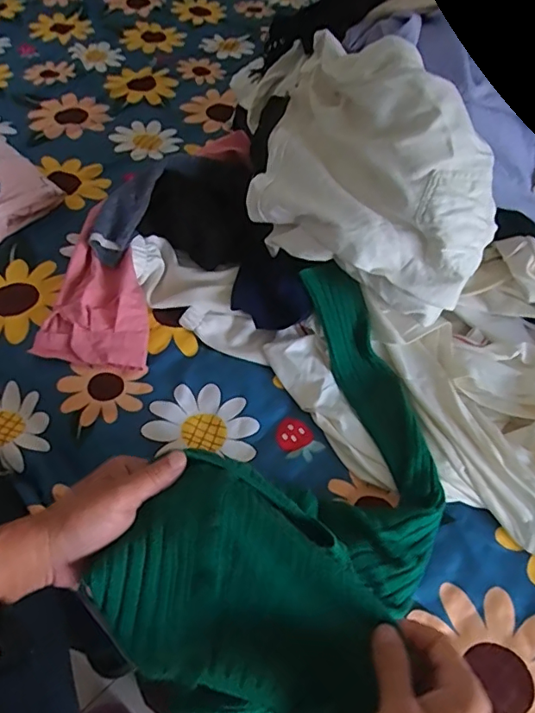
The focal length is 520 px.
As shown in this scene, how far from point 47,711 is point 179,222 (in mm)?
606

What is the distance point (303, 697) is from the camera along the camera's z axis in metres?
0.408

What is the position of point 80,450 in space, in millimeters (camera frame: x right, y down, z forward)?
(-217, 109, 603)

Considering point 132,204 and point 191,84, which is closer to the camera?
point 132,204

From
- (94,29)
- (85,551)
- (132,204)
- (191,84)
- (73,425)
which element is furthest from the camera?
(94,29)

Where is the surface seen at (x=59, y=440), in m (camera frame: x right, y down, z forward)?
(-0.249, 0.101, 0.622)

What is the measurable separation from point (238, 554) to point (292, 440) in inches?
9.02

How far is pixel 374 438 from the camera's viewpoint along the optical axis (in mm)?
611

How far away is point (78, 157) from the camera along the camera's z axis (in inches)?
36.78

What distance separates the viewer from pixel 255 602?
0.391m

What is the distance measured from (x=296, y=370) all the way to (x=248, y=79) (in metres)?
0.538

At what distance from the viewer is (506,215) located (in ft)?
2.176

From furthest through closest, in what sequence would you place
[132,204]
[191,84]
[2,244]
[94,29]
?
[94,29] > [191,84] > [2,244] > [132,204]

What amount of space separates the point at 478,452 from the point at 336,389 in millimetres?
176

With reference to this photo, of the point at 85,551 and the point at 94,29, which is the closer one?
the point at 85,551

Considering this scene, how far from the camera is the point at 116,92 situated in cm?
107.6

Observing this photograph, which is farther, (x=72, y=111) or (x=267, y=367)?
(x=72, y=111)

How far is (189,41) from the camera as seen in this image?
4.108 ft

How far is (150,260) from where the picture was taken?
73.3 centimetres

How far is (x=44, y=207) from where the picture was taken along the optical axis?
81.8 cm

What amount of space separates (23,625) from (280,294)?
0.449 metres

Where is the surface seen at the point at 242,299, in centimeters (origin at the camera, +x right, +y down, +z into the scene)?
(-3.3, -7.5, 69.0)

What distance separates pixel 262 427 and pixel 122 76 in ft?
2.981
